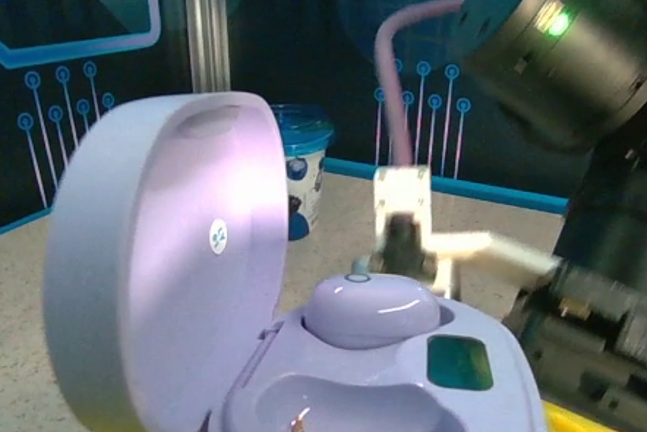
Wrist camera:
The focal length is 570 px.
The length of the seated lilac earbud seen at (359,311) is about 1.9 centimeters.
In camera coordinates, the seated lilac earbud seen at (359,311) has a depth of 7.9 centimeters.
